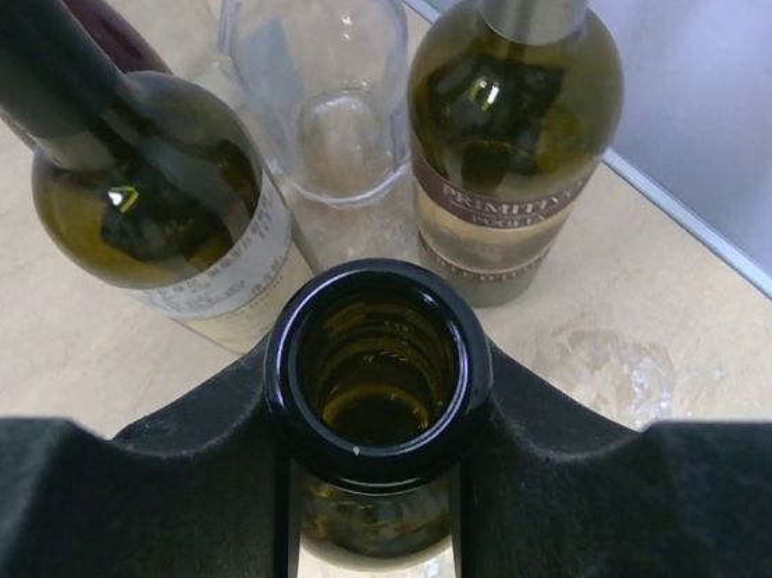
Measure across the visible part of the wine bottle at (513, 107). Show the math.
Actual size: about 6.9 cm
Endpoints: (409, 113), (620, 102)
Size in the image = sqrt((620 - 409)^2 + (113 - 102)^2) = 211 px
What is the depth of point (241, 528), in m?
0.07
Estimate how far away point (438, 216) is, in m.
0.24
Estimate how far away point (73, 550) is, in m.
0.04
